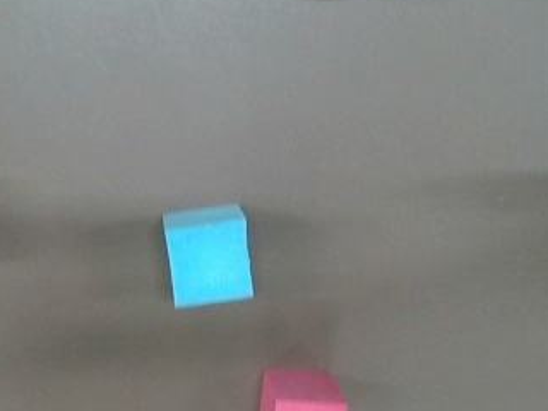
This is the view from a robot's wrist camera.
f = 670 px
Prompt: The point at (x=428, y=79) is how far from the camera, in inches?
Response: Approx. 21.5 in.

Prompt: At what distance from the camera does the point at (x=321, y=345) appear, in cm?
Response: Approx. 57.9 cm.

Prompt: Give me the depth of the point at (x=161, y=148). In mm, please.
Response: Approx. 520 mm.

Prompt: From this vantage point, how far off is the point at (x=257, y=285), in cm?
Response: Approx. 55.7 cm.

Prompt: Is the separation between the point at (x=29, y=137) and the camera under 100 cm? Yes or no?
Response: Yes.

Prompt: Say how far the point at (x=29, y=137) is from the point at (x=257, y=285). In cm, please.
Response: Approx. 21.8 cm.

